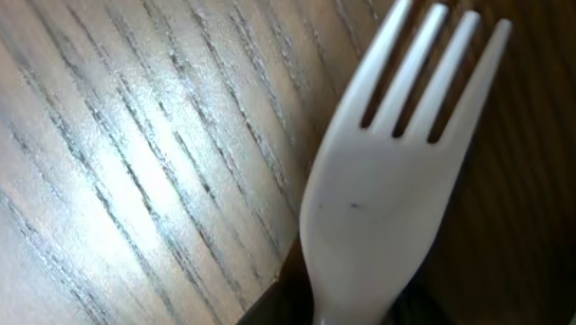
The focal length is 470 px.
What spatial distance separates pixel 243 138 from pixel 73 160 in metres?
0.032

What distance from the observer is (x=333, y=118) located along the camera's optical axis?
0.257 feet

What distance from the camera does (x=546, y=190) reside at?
81 millimetres

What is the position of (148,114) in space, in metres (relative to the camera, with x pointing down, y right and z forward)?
(-0.009, -0.024, 0.085)

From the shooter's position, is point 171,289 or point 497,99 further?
point 171,289

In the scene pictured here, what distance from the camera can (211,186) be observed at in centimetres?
8.8

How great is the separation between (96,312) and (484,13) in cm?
9.4

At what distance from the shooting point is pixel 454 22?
7.2 cm

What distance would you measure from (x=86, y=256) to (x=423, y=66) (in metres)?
0.074

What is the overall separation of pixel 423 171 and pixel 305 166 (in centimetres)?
2.1

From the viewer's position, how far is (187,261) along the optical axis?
0.311 feet

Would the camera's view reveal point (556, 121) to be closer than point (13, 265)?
Yes

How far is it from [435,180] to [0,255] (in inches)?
3.37

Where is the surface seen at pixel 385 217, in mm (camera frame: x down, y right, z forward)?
(10, 18, 82)

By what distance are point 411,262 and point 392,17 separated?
0.043m

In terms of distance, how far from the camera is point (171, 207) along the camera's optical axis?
91 millimetres

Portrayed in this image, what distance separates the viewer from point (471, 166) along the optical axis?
0.080 metres

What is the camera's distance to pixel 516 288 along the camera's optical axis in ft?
0.289

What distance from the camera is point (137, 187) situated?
0.296 ft

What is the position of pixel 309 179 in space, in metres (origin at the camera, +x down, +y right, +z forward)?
(0.003, 0.004, 0.082)

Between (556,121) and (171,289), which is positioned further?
(171,289)
